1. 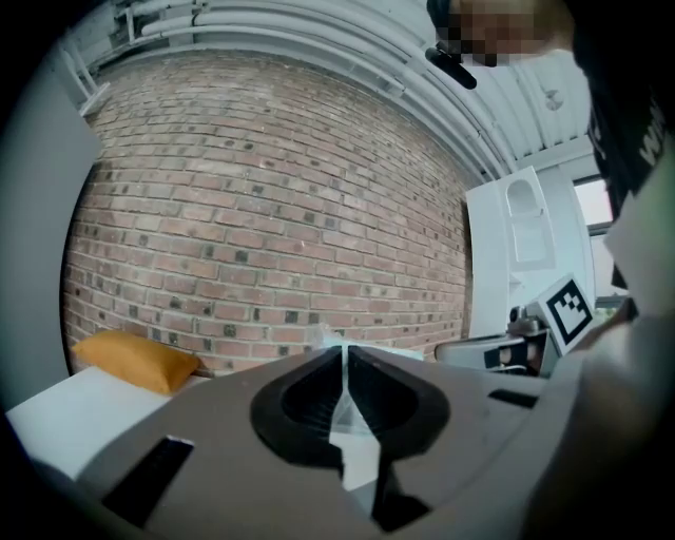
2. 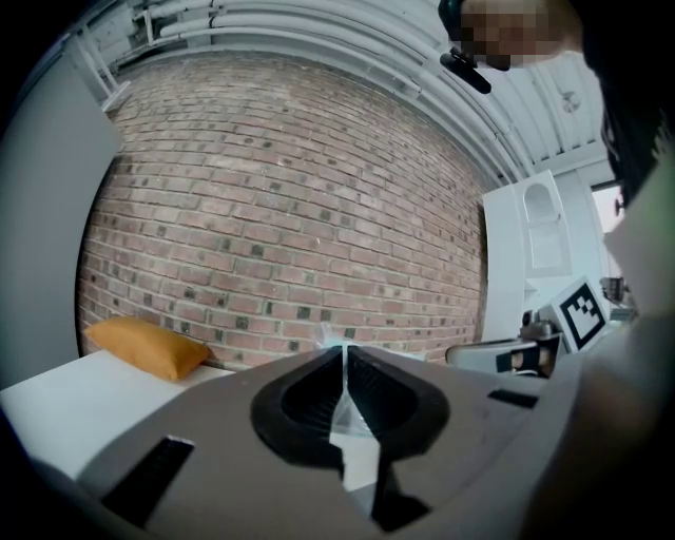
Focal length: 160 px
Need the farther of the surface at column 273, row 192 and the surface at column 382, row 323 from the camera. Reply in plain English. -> The surface at column 382, row 323, it's more distant.
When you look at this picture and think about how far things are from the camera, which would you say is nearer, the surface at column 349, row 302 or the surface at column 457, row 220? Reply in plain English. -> The closer one is the surface at column 349, row 302.
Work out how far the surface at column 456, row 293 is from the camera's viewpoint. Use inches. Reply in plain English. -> 31.6 inches from the camera.
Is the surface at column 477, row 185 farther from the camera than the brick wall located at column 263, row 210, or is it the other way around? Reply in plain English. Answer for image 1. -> The surface at column 477, row 185, I'd say.
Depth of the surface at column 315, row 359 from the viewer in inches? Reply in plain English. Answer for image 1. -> The depth is 3.8 inches.
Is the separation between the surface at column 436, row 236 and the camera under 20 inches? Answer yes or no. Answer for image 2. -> no
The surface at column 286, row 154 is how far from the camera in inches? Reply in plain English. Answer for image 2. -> Maybe 20.7 inches.
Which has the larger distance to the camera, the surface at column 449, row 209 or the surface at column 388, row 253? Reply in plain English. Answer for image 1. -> The surface at column 449, row 209.
